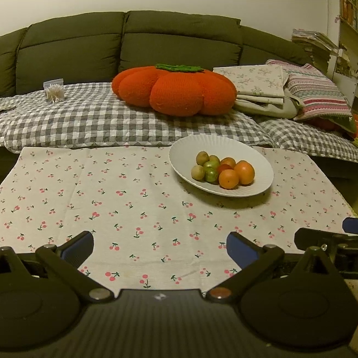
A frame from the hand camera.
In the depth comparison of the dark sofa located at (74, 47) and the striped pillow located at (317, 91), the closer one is the striped pillow.
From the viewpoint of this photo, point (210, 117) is 21.7 inches away.
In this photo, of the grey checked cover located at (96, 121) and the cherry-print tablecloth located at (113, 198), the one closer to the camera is the cherry-print tablecloth.
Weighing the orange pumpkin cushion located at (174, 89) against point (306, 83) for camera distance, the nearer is the orange pumpkin cushion located at (174, 89).
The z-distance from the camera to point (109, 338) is 1.5 inches.
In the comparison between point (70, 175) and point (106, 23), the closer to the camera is point (70, 175).
